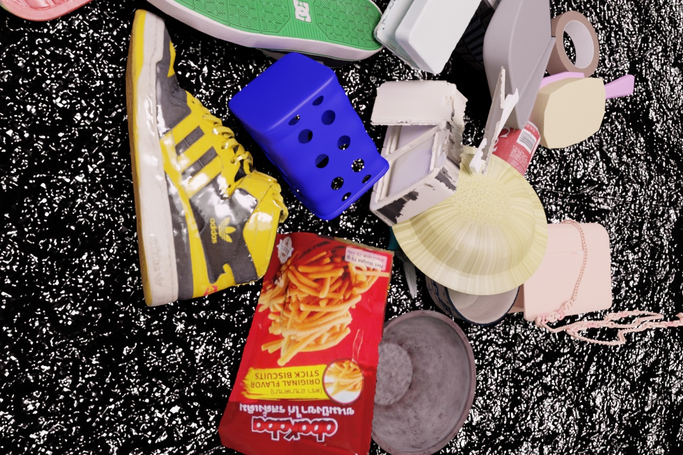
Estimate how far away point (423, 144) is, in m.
0.515
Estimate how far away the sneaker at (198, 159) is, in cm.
49.1
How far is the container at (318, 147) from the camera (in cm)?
51.9
